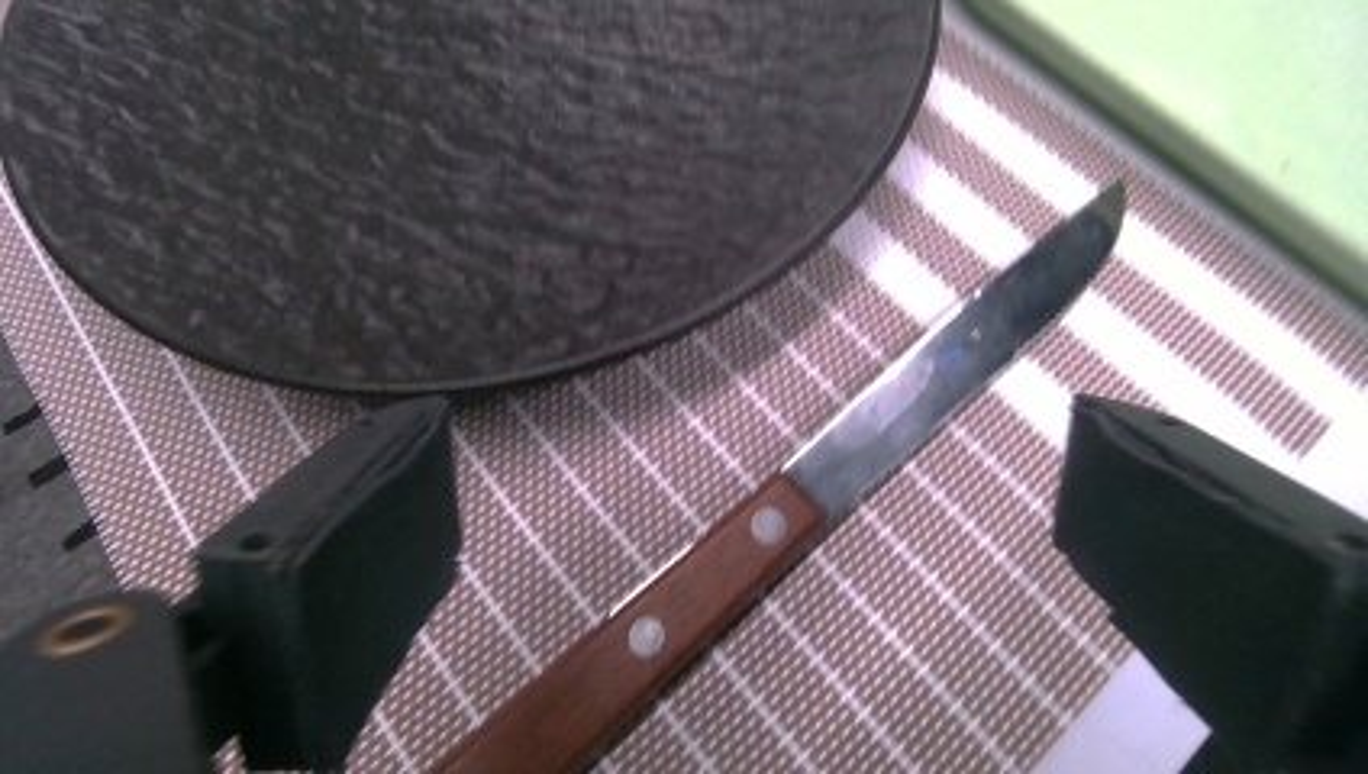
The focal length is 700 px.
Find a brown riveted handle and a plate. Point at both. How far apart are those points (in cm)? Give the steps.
Brown riveted handle: pixel (543, 733), depth: about 11.6 cm
Plate: pixel (385, 198), depth: about 14.9 cm
Offset across the image: about 10.6 cm
Depth offset = 14.9 - 11.6 = 3.3 cm
Total distance = sqrt(offset across the image^2 + depth offset^2) = sqrt(10.6^2 + 3.3^2) = 11.1 cm
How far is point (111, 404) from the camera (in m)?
0.146
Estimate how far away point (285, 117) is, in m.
0.157
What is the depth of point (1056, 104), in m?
0.168
